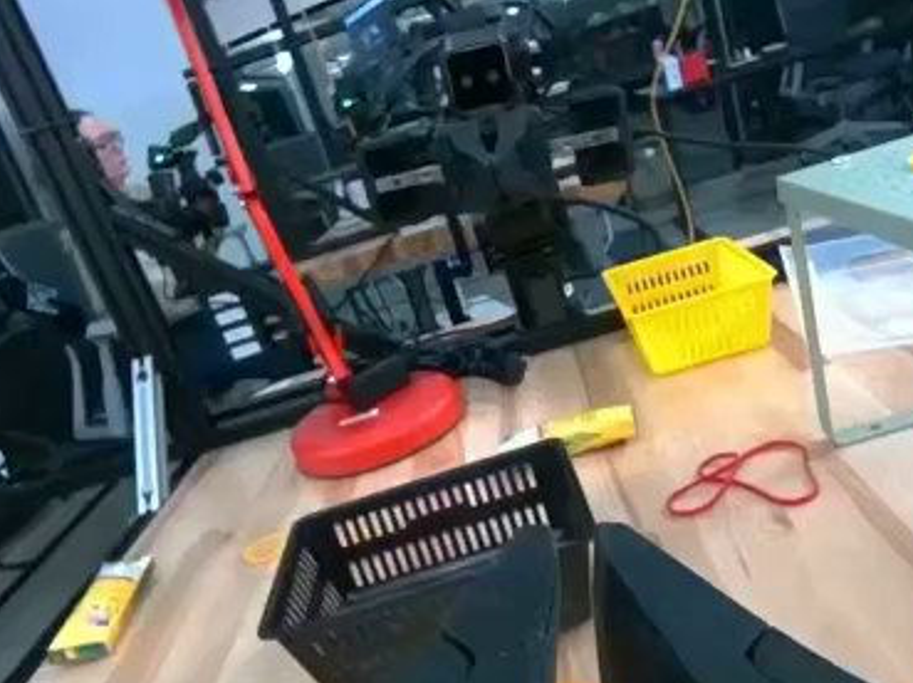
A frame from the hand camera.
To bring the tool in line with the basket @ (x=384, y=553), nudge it left.
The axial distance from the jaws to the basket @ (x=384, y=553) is 30.0 cm.
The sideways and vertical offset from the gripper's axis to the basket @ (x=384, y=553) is 8.1 cm left and 16.4 cm down.
